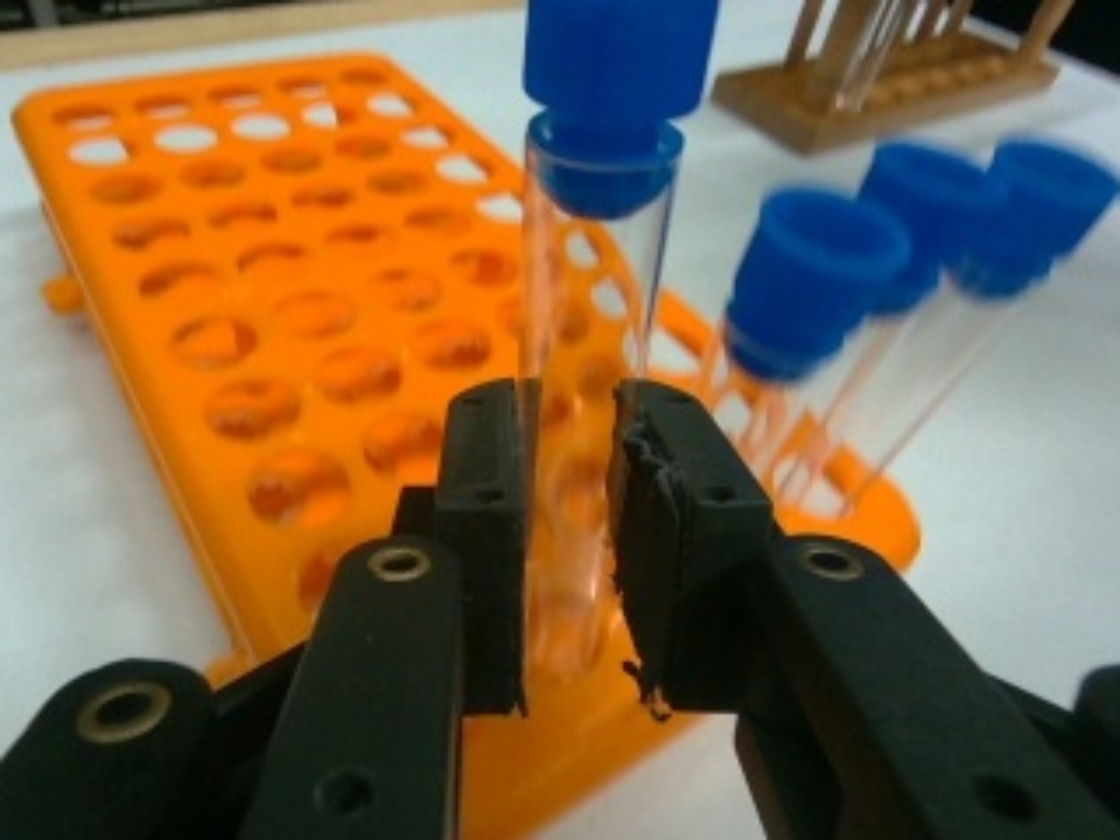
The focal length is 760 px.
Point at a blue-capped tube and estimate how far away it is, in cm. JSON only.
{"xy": [1055, 183], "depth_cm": 9.8}
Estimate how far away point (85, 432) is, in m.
0.20
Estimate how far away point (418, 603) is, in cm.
6.6
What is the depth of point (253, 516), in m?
0.13
